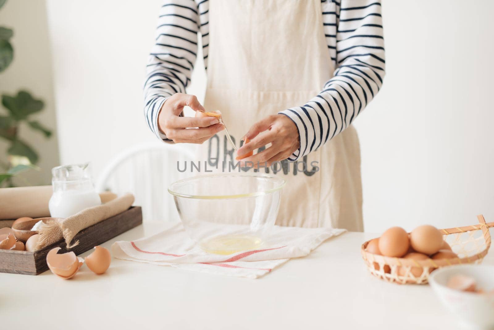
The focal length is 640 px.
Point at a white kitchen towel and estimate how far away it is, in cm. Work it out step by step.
Pixel: (220, 264)
Edge pixels: (113, 254), (345, 230)
Size in pixels = √((345 - 113)² + (254 - 230)²) = 233 px
True size ≈ 41.9 cm
Depth = focal length · true size / size in pixels = 640 · 41.9 / 233 = 115.1 cm
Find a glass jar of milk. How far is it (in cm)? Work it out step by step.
Pixel: (71, 190)
Edge pixels: (64, 217), (80, 164)
Size in pixels = √((80 - 64)² + (217 - 164)²) = 55 px
True size ≈ 11.0 cm
Depth = focal length · true size / size in pixels = 640 · 11.0 / 55 = 128.0 cm
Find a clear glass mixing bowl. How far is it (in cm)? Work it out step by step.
Pixel: (228, 209)
Edge pixels: (179, 211), (278, 206)
Size in pixels = √((278 - 179)² + (211 - 206)²) = 99 px
True size ≈ 18.3 cm
Depth = focal length · true size / size in pixels = 640 · 18.3 / 99 = 118.3 cm
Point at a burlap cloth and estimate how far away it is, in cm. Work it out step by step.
Pixel: (80, 221)
Edge pixels: (38, 241), (133, 197)
Size in pixels = √((133 - 38)² + (241 - 197)²) = 105 px
True size ≈ 19.3 cm
Depth = focal length · true size / size in pixels = 640 · 19.3 / 105 = 117.6 cm
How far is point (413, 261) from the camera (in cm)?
96.7
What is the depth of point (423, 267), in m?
0.966
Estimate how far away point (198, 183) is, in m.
1.275
